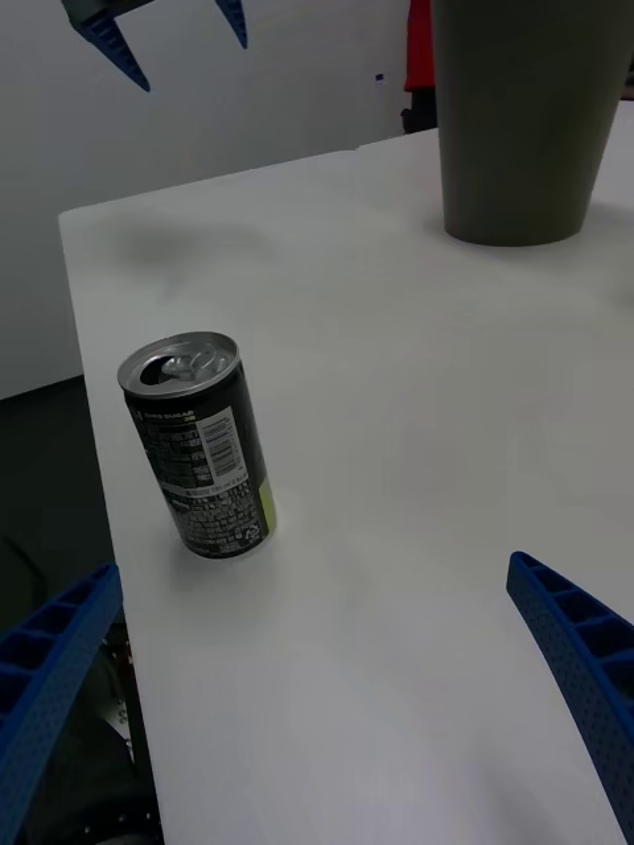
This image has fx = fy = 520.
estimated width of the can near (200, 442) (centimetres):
5.0
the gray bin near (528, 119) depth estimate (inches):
18.7
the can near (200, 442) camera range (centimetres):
21.4
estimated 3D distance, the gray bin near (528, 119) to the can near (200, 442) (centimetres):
46.2
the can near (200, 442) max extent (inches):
4.3
